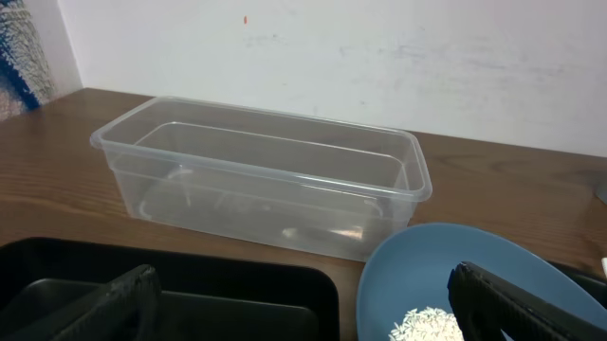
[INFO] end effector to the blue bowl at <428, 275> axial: 13 cm
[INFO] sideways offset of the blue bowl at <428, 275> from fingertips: 11 cm to the right
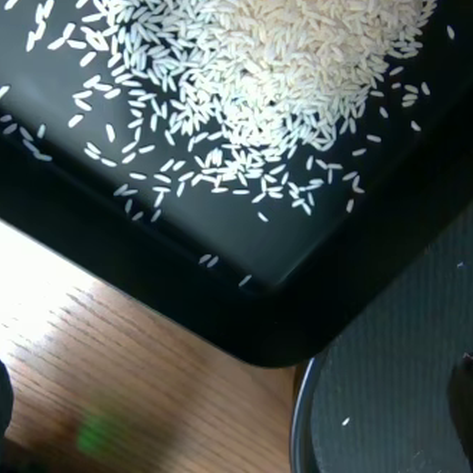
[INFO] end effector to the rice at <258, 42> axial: 11 cm
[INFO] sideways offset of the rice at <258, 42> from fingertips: 1 cm to the right
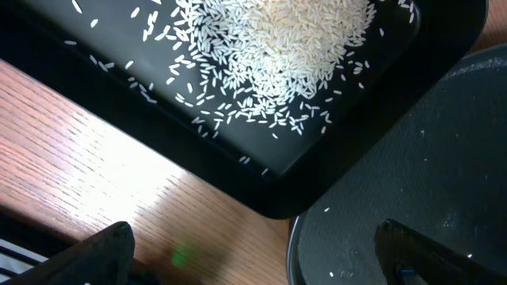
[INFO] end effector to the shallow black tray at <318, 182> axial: 9 cm
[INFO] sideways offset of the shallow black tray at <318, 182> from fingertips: 5 cm to the right
